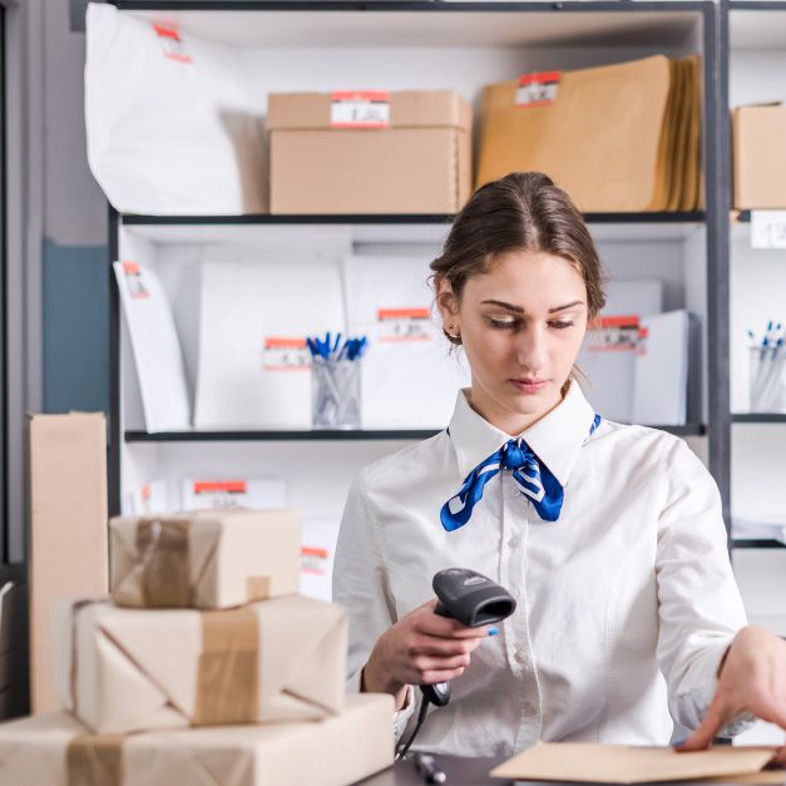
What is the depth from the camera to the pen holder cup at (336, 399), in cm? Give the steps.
Edges: (336, 360), (336, 430)
Physical span parallel to the image plane ≈ 14.4 cm
Span in pixels = 430 − 360 = 70 px
Focal length ≈ 1250 px
Depth = focal length × physical span / span in pixels = 1250 × 14.4 / 70 = 257.1 cm
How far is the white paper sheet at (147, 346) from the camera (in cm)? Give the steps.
Edges: (137, 261), (172, 432)
Physical span parallel to the image plane ≈ 35.6 cm
Span in pixels = √((172 − 137)² + (432 − 261)²) = 175 px
Depth = focal length × physical span / span in pixels = 1250 × 35.6 / 175 = 254.3 cm
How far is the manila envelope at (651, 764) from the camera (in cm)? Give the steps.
Edges: (500, 764), (764, 767)
Physical span parallel to the image plane ≈ 23.0 cm
Span in pixels = √((764 − 500)² + (767 − 764)²) = 264 px
Depth = focal length × physical span / span in pixels = 1250 × 23.0 / 264 = 108.9 cm
